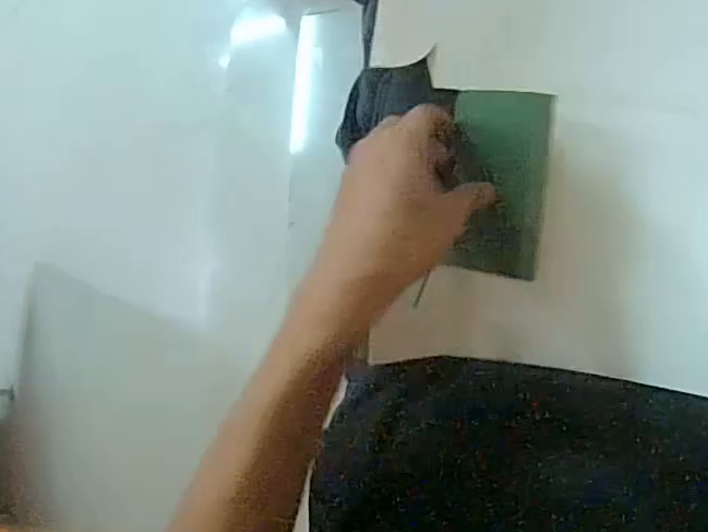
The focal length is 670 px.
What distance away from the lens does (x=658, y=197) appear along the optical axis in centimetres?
37.0

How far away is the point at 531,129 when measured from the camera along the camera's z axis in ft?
1.196

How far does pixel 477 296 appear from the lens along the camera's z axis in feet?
1.362

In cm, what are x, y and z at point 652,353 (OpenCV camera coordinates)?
(18.2, 5.3, 37.8)

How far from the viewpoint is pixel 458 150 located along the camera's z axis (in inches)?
15.44

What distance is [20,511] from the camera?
138.3cm

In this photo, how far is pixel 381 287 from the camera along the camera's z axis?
311 millimetres

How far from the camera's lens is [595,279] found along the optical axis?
1.282 feet

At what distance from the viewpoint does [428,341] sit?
0.426 metres

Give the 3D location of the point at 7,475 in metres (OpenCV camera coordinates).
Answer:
(-0.867, 0.481, 1.414)

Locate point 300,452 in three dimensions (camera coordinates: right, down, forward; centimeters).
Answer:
(-2.9, 9.4, 33.2)

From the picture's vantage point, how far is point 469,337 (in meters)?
0.421
